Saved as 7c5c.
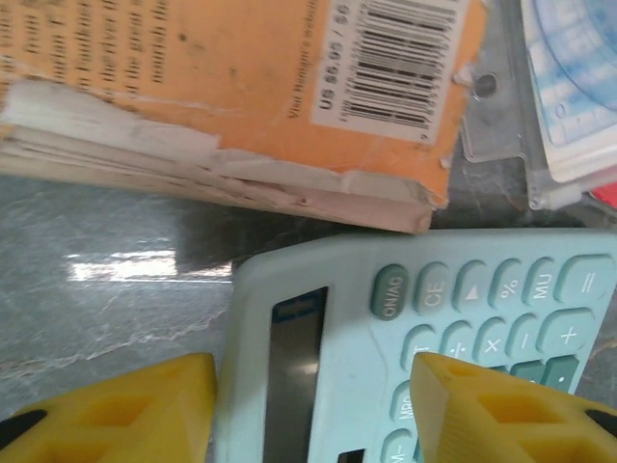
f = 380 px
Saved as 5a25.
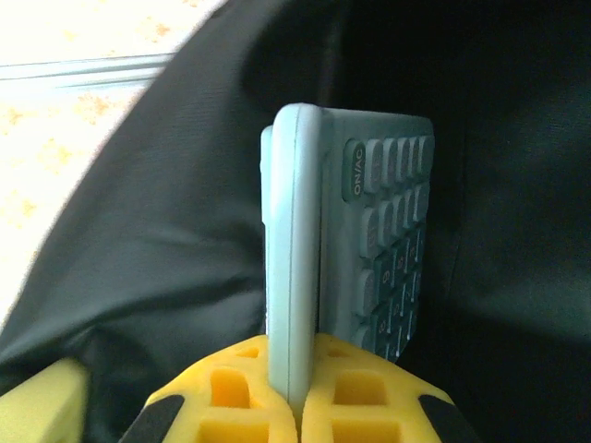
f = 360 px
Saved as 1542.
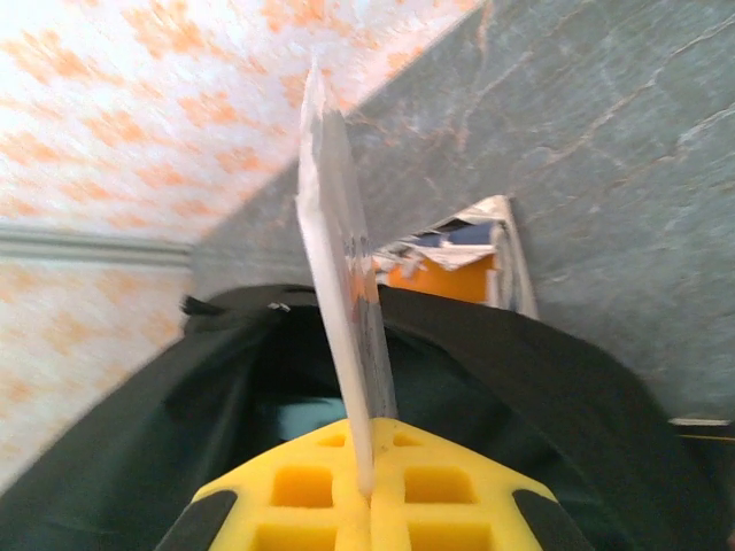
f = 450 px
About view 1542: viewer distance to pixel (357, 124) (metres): 0.41
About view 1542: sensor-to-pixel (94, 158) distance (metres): 0.46
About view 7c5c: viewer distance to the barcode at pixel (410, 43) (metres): 0.09
